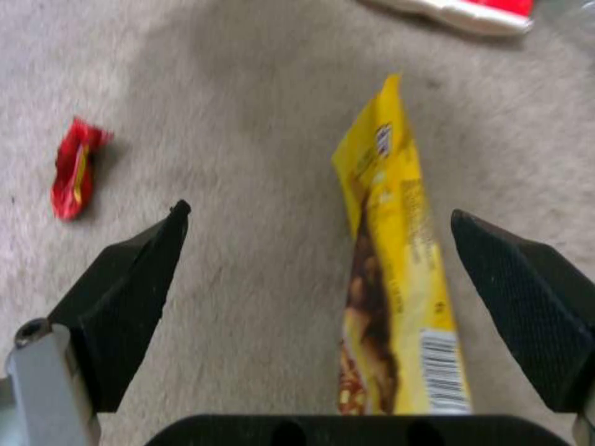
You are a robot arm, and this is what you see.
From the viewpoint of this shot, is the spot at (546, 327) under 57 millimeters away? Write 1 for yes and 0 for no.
0
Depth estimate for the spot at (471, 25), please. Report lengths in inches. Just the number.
11.3
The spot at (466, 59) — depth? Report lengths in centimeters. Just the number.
28.8
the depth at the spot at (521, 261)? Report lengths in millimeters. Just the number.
87
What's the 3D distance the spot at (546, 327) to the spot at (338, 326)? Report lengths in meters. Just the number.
0.127
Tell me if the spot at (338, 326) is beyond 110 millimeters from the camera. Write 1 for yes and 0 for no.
1
